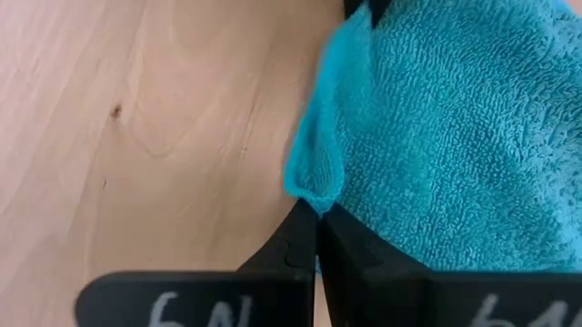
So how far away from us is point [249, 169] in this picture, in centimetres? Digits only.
10.9
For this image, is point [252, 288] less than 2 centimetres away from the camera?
no
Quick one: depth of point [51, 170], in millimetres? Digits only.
99
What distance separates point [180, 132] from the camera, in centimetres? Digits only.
10.6
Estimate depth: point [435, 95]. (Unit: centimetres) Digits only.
11.8
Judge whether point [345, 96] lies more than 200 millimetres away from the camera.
no
